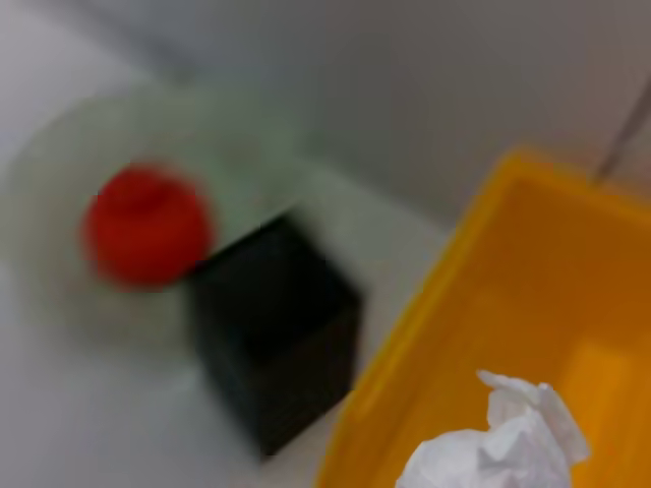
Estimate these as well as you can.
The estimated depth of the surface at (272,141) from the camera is 19.4 inches.
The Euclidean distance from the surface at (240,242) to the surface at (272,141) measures 7.8 inches.
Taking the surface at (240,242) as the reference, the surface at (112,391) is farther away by 3.1 inches.
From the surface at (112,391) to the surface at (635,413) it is 12.8 inches.
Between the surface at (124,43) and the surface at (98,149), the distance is 7.2 inches.
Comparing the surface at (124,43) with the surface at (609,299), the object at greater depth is the surface at (124,43).
